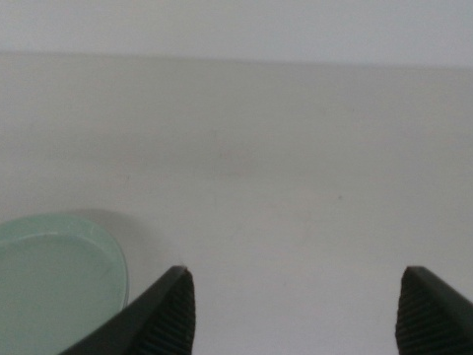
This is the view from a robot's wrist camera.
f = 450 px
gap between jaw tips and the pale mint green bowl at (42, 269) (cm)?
36.7
